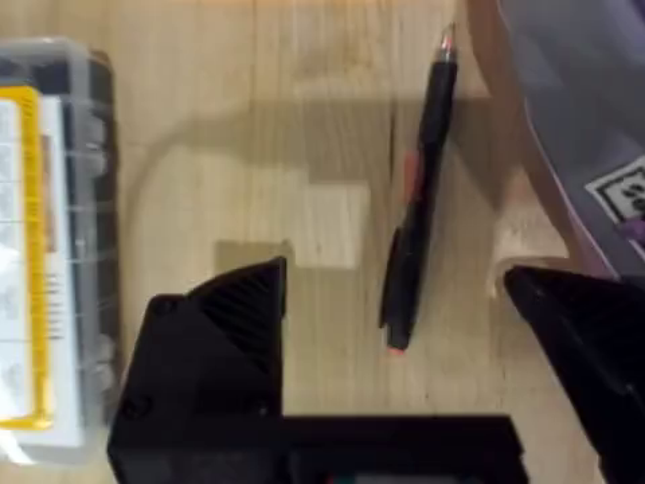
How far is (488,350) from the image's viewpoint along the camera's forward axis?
0.230 metres

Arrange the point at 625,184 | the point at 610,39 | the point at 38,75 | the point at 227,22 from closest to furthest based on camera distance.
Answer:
the point at 610,39
the point at 625,184
the point at 38,75
the point at 227,22

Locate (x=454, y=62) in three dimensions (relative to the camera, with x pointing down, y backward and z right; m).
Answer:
(-0.077, -0.217, 0.057)

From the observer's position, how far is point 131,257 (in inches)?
9.67

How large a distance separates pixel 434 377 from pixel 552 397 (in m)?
0.052

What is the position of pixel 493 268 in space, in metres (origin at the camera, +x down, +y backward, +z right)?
(0.012, -0.227, 0.077)

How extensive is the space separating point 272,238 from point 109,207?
0.270 ft

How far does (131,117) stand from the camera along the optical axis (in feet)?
0.793

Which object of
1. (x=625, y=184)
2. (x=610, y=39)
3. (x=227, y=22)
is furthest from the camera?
(x=227, y=22)

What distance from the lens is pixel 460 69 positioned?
0.733ft

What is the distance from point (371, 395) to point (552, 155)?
0.432 feet

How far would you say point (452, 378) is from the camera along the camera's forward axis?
0.761 feet

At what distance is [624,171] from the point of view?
0.542ft

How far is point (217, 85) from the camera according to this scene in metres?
0.236

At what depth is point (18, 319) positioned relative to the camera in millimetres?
214

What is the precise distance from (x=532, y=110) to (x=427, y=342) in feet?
0.360

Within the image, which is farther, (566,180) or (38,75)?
(38,75)

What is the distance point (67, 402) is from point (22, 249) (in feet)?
0.239

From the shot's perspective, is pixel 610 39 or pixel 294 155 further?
pixel 294 155

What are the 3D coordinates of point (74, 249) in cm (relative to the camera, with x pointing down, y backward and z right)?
(0.3, -21.4, -11.2)

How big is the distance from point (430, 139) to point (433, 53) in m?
0.040

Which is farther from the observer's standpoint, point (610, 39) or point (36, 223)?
point (36, 223)

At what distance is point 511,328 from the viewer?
0.228m
